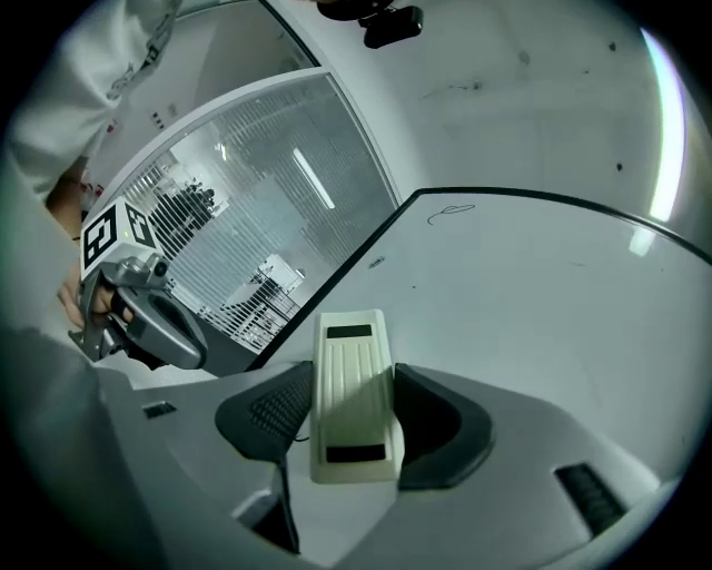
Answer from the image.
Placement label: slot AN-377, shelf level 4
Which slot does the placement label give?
The label gives slot AN-377.

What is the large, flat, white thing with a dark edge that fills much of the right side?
A white tabletop or board

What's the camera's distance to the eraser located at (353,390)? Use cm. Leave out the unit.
9.0

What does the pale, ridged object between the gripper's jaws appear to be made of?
It appears to be made of plastic.

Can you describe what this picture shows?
A fisheye view shows a gripper with dark jaws around a pale ridged block over a white surface, with a person's hand on another gripper bearing black-and-white markers at the left and a glass partition behind.

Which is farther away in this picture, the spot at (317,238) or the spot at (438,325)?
spot at (317,238)

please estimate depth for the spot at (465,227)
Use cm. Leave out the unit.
18.5

